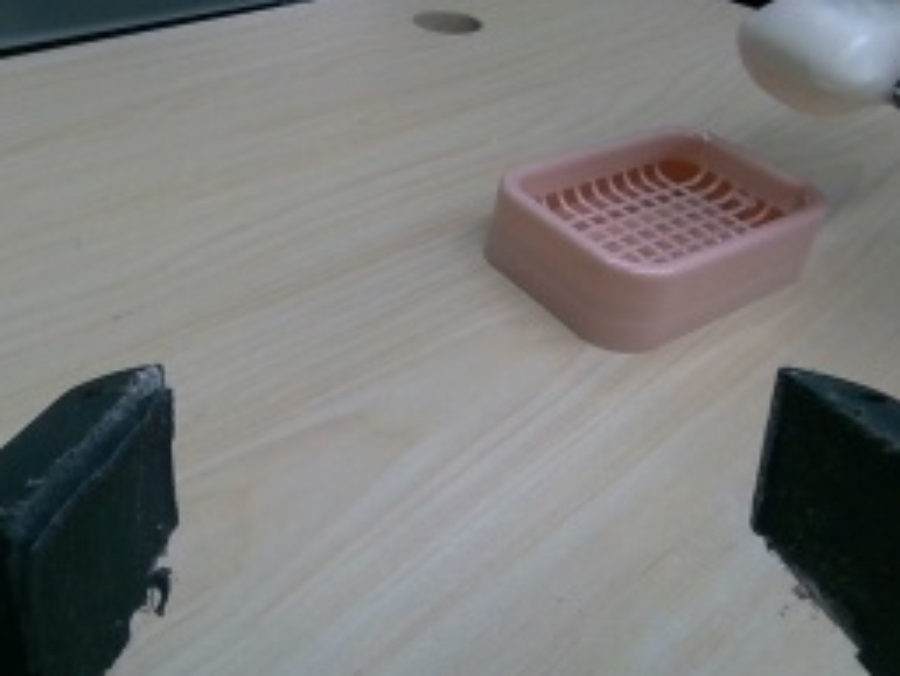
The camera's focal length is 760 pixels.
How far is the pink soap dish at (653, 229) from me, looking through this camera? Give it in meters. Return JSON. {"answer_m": 0.307}
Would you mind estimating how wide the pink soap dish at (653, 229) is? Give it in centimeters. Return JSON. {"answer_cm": 12.8}
